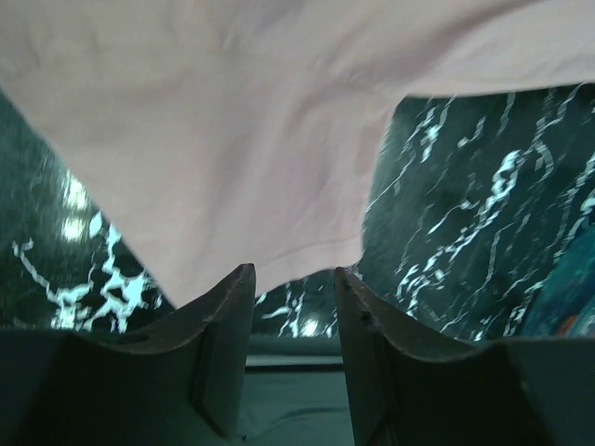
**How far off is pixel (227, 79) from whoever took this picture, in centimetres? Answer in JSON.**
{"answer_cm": 21.1}

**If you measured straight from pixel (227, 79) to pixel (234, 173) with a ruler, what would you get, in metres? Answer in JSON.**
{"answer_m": 0.057}

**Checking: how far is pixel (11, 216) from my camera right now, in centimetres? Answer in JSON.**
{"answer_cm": 20.8}

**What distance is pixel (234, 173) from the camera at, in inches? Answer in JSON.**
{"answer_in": 9.3}

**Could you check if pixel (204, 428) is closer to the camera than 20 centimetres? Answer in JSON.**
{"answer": true}

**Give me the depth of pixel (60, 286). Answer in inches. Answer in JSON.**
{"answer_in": 9.3}

